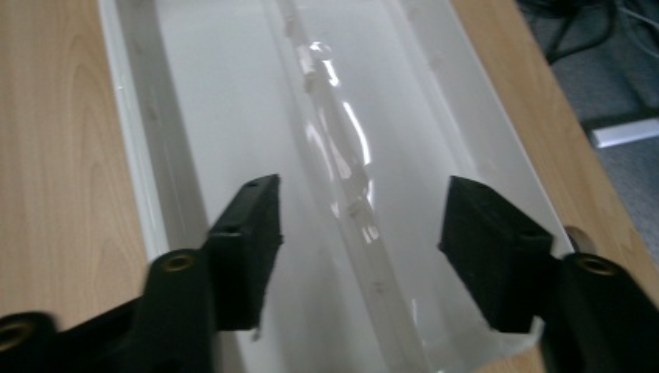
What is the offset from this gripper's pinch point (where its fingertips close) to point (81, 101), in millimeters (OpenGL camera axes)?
(-205, 73, -153)

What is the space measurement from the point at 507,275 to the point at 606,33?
1963 millimetres

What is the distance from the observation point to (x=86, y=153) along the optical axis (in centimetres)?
25.5

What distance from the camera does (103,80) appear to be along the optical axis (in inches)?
10.81

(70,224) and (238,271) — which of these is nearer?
(238,271)

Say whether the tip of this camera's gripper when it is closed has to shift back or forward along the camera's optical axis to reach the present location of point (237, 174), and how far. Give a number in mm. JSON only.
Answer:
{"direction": "forward", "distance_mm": 142}

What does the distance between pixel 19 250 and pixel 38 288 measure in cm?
2.9

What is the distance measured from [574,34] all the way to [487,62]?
144.8 centimetres

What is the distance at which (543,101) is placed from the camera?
0.384 m

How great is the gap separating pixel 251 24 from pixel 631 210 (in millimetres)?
1465

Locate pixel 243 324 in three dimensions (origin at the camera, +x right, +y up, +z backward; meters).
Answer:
(-0.019, -0.031, -0.076)

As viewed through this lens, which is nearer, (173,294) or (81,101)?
(173,294)

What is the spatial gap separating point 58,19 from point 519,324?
379 mm

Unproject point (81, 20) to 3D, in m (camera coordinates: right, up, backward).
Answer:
(-0.210, 0.141, -0.285)

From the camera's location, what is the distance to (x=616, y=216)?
0.356m

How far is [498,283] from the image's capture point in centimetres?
7.4

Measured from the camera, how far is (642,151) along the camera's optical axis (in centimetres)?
129.1

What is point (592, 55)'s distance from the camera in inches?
55.51

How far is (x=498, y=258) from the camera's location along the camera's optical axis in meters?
0.074

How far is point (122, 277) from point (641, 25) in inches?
86.76

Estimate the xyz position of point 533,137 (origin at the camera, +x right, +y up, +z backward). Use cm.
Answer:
(22.3, 5.3, -36.6)

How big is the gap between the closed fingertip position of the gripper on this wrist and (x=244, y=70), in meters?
0.209

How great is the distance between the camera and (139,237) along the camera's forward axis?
0.247 meters

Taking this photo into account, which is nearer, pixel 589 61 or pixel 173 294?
pixel 173 294

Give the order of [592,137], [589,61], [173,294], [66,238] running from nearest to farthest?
[173,294] → [66,238] → [592,137] → [589,61]

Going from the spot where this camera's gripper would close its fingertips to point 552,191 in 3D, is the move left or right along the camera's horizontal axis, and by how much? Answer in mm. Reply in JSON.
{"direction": "right", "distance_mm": 224}

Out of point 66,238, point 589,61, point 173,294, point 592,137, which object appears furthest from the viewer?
point 589,61
